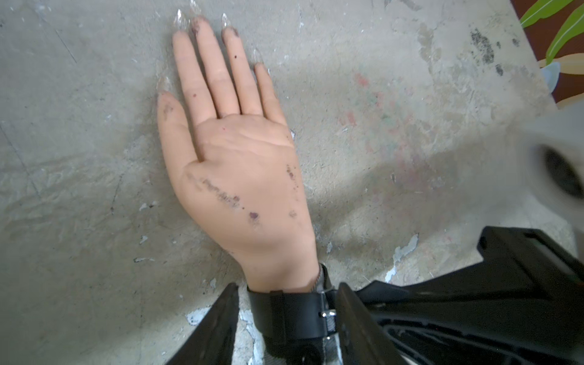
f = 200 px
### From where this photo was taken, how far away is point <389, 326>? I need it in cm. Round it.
Estimated at 11 cm.

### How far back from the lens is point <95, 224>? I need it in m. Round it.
Close to 0.13 m.

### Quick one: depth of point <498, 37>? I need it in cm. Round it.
Roughly 35 cm.

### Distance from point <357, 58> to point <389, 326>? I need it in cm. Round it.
It's about 24 cm.

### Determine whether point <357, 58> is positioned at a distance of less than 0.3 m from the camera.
yes

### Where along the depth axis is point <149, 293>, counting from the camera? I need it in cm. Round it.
The depth is 13 cm.

